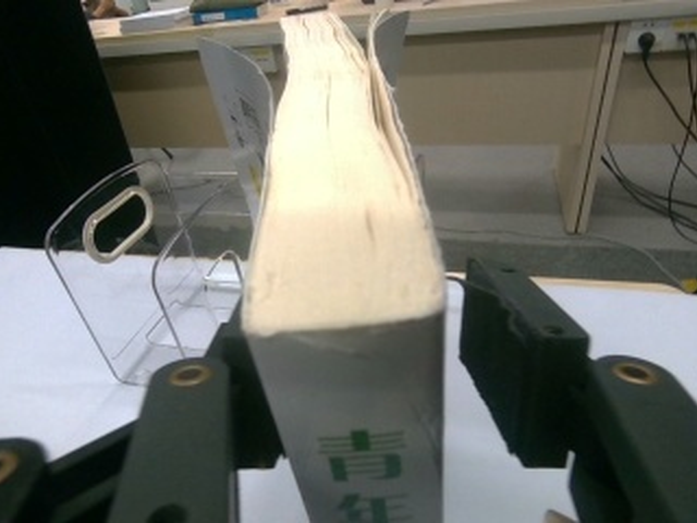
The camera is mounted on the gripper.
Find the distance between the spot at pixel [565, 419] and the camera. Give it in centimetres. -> 7 centimetres
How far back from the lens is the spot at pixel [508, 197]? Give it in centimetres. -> 193 centimetres
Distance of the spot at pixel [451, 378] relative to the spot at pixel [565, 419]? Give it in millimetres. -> 297 millimetres
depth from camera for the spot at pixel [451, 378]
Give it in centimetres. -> 36 centimetres
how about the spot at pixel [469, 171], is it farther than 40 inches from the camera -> Yes
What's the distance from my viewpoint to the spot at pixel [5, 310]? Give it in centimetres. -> 49 centimetres
